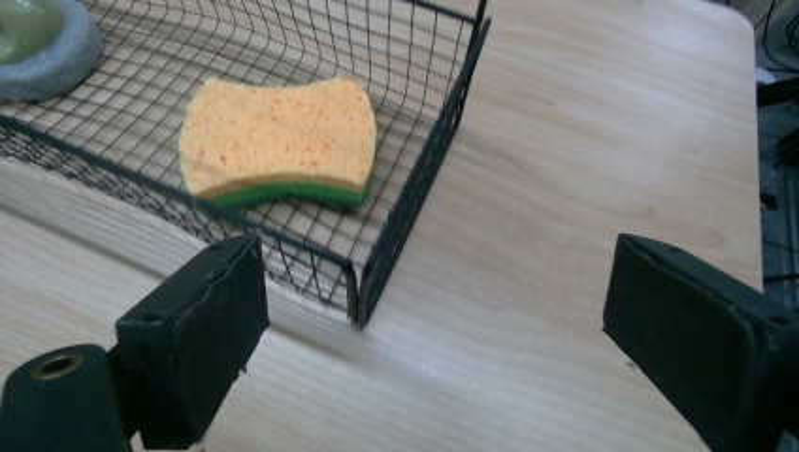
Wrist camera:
Q1. Between the basket @ <95, 136> and the sponge @ <276, 144>, how far is it in centimetres? No need to be exact.
A1. Roughly 12 centimeters.

Q2. Measure longest side of the sponge @ <276, 144>. Give it in centimetres. No need to be exact.
A2. I make the sponge @ <276, 144> about 10 centimeters.

